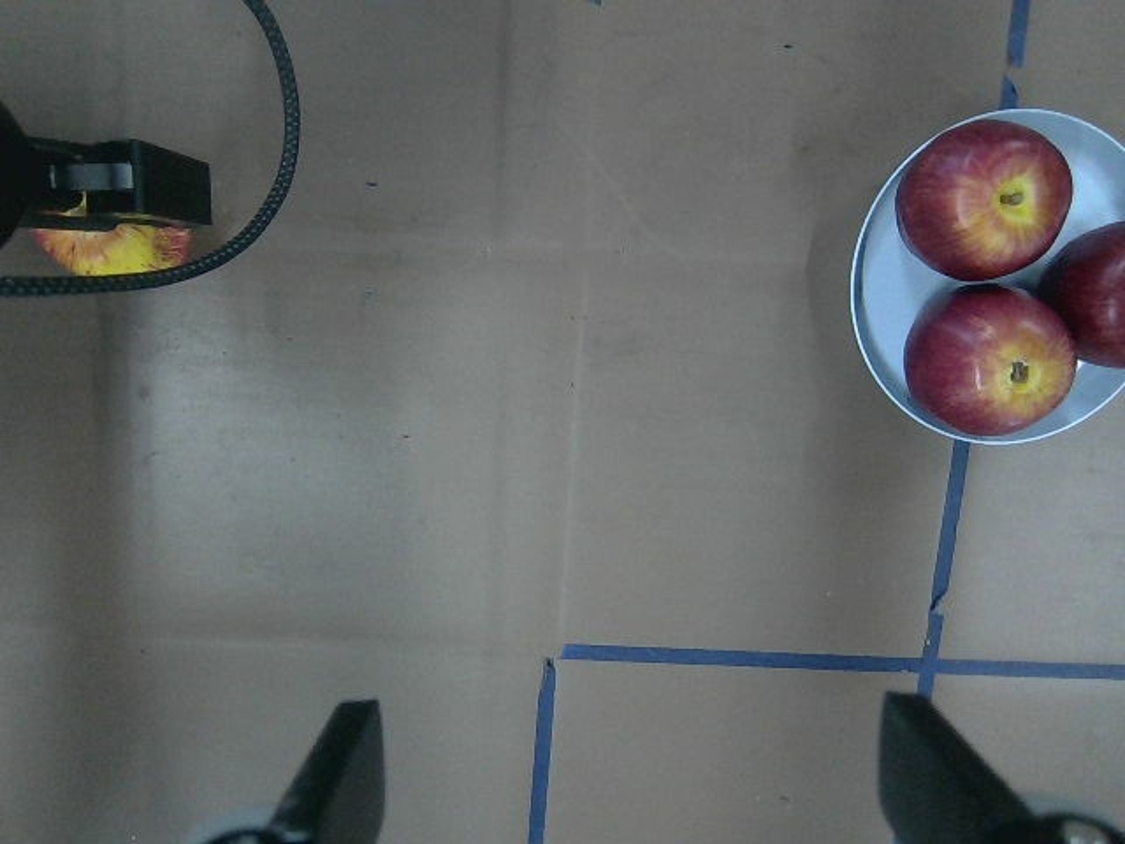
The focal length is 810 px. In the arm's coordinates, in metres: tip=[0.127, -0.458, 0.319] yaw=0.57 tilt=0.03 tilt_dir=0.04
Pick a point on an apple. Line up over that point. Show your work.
Apple: at (981, 201)
Going straight down, the gripper lands at: (574, 463)
Gap right in the image ≈ 0.196 m
Gap up in the image ≈ 0.135 m
Image right, in the arm's axes = (cos(yaw), sin(yaw)) = (cos(0.57), sin(0.57)) = (0.842, 0.540)
Image up, in the arm's axes = (-sin(yaw), cos(yaw)) = (-0.540, 0.842)
Move = gap right × image right + gap up × image up = 0.196 × (0.842, 0.540) + 0.135 × (-0.540, 0.842) = (0.092, 0.220) m
Goal = tip + move = (0.127, -0.458) + (0.092, 0.220) = (0.219, -0.238) m
Length of the move = √(0.092² + 0.220²) = 0.238 m
Lined up before moving (within 0.02 m)? 0.238 ≥ 0.02, so no
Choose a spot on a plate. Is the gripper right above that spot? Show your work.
Plate: at (892, 282)
Going straight down, the gripper lands at: (574, 463)
Gap right in the image ≈ 0.181 m
Gap up in the image ≈ 0.100 m
Image right, in the arm's axes = (cos(yaw), sin(yaw)) = (cos(0.57), sin(0.57)) = (0.842, 0.540)
Image up, in the arm's axes = (-sin(yaw), cos(yaw)) = (-0.540, 0.842)
Move = gap right × image right + gap up × image up = 0.181 × (0.842, 0.540) + 0.100 × (-0.540, 0.842) = (0.098, 0.182) m
Goal = tip + move = (0.127, -0.458) + (0.098, 0.182) = (0.225, -0.276) m
Length of the move = √(0.098² + 0.182²) = 0.207 m
Lined up (within 0.02 m)? 0.207 ≥ 0.02, so no
